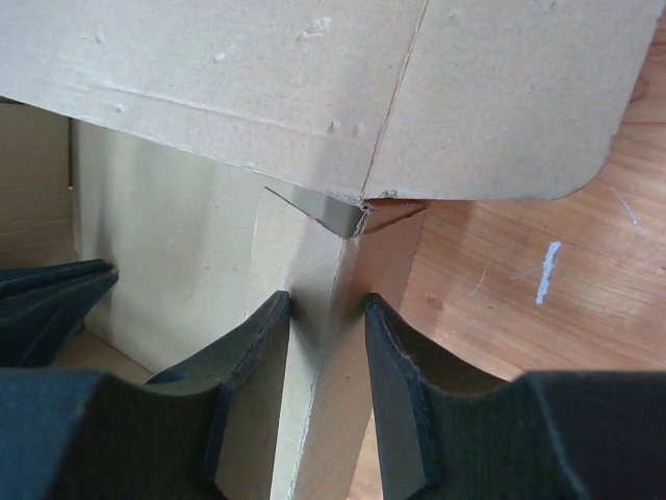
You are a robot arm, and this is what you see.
Prompt: The point at (521, 85) vs the point at (646, 116), which is nearer the lens?
Response: For the point at (521, 85) versus the point at (646, 116), closer to the camera is the point at (521, 85).

Prompt: I want to know how far the point at (565, 247) is from the camera.
Response: Looking through the camera, the point at (565, 247) is about 0.149 metres away.

Prompt: How much distance separates the camera from the point at (70, 52)?
Response: The camera sees the point at (70, 52) at a depth of 0.163 metres.

Prompt: What's the spatial distance between the point at (55, 31) and the point at (533, 225)?
Response: Straight-line distance, the point at (55, 31) to the point at (533, 225): 0.208 metres.

Prompt: Please tell me the depth of the point at (520, 320) as seen from the camera.
Response: The distance between the camera and the point at (520, 320) comes out to 0.164 metres.

Prompt: How far is the point at (533, 225) from me, looking through this camera?
Response: The point at (533, 225) lies at roughly 0.153 metres from the camera.

Prompt: Depth estimate for the point at (55, 31), please.
Response: The range from the camera to the point at (55, 31) is 0.166 metres.

Prompt: How far do you reckon the point at (565, 247) is from the point at (646, 116)?
Response: The vector from the point at (565, 247) to the point at (646, 116) has a length of 0.049 metres.

